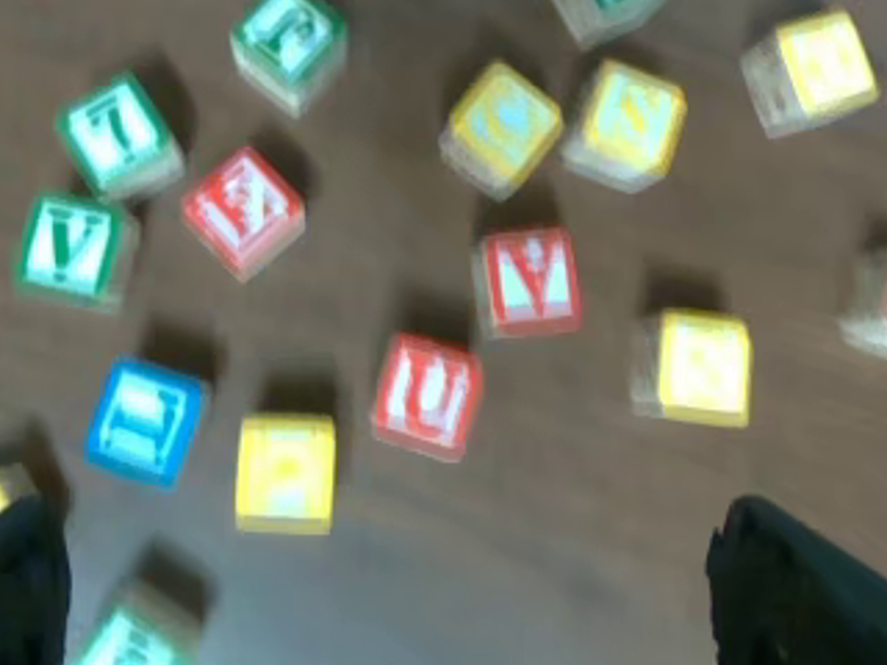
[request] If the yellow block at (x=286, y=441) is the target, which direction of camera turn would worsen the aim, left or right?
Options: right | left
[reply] right
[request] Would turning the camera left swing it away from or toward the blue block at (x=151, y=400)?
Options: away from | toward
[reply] toward
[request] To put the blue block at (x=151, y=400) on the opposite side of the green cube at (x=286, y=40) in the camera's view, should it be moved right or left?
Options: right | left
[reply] right
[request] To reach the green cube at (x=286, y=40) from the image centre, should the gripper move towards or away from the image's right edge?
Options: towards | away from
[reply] away from
